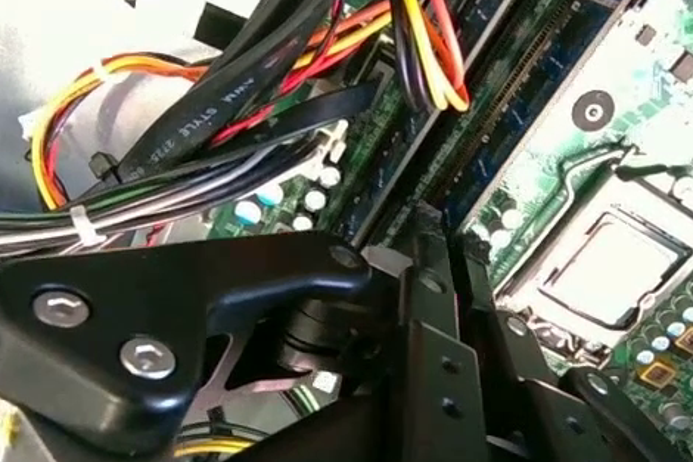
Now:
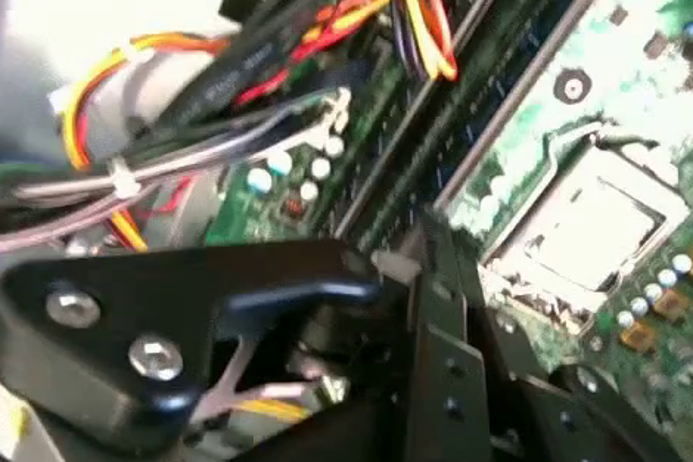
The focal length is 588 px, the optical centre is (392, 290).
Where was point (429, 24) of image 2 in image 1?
[436, 47]
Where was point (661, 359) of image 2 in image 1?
[681, 396]
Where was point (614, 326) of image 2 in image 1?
[632, 362]
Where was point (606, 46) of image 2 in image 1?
[631, 67]
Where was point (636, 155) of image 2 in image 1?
[660, 185]
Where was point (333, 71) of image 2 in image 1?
[328, 99]
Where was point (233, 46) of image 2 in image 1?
[211, 77]
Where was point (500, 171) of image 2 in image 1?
[512, 204]
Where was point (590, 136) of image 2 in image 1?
[611, 164]
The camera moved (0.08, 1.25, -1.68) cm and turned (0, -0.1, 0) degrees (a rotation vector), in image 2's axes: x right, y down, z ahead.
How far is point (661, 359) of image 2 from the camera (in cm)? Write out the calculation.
Same point in image 1: (681, 396)
Lens distortion: small
With the camera's turn undone = (681, 396) rotated by (0, 0.1, 0) degrees = (682, 396)
Disparity in y = 396 - 359 = 37 px
Pixels from centre = 396 - 290 = 106 px
Depth = (focal length * move down - pixels from centre * move ahead) / disparity = (588 * 1.25 - 106 * (-1.68)) / 37 = (735 - (-178.08)) / 37 = 913.08 / 37 = 24.7 cm
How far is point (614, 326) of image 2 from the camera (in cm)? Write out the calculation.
Same point in image 1: (632, 362)
Lens distortion: small
With the camera's turn undone = (632, 362) rotated by (0, 0.1, 0) degrees = (633, 362)
Disparity in y = 362 - 326 = 36 px
Pixels from centre = 362 - 290 = 72 px
Depth = (focal length * move down - pixels from centre * move ahead) / disparity = (588 * 1.25 - 72 * (-1.68)) / 36 = (735 - (-120.96)) / 36 = 855.96 / 36 = 23.8 cm
